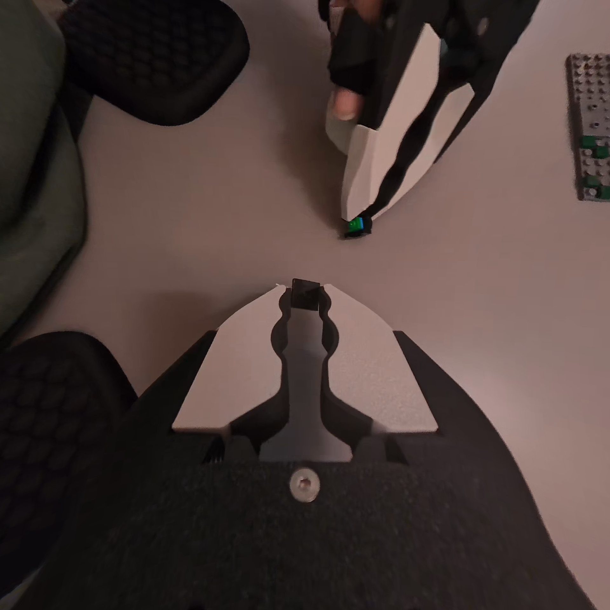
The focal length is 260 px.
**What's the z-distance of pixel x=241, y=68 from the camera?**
22.8 cm

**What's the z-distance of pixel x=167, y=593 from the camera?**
3.8 cm

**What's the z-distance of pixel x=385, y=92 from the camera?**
11.7 cm

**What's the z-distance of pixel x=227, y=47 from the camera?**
21.4 cm

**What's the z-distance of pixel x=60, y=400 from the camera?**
16.1 cm

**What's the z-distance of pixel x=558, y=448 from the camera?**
15.3 cm

